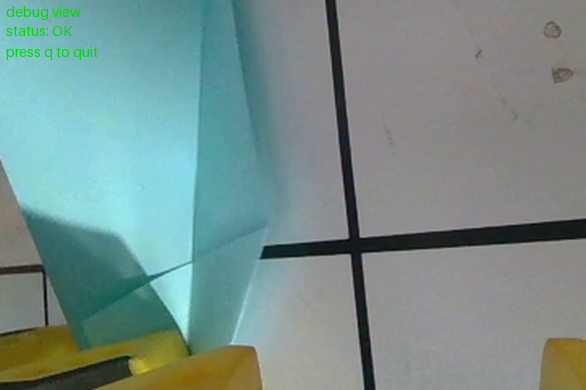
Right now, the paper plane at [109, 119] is 14.6cm from the gripper tips.
